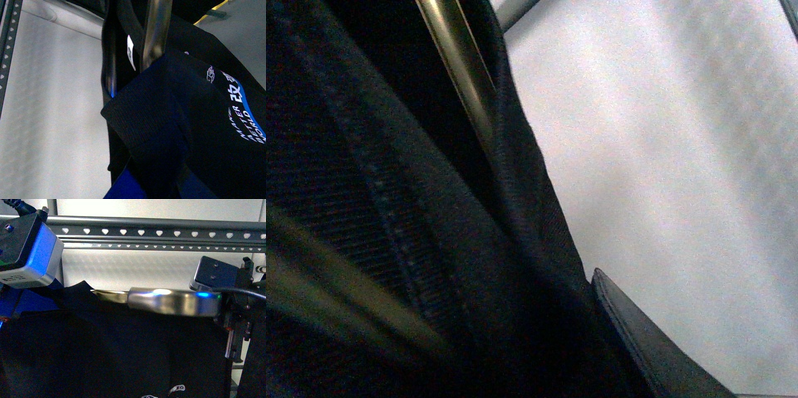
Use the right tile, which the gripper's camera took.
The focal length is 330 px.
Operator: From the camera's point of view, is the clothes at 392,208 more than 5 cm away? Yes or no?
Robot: Yes.
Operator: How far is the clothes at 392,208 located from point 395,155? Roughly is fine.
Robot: 1 cm.
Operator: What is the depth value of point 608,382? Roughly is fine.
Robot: 7 cm.
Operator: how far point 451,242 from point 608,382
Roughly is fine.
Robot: 5 cm.
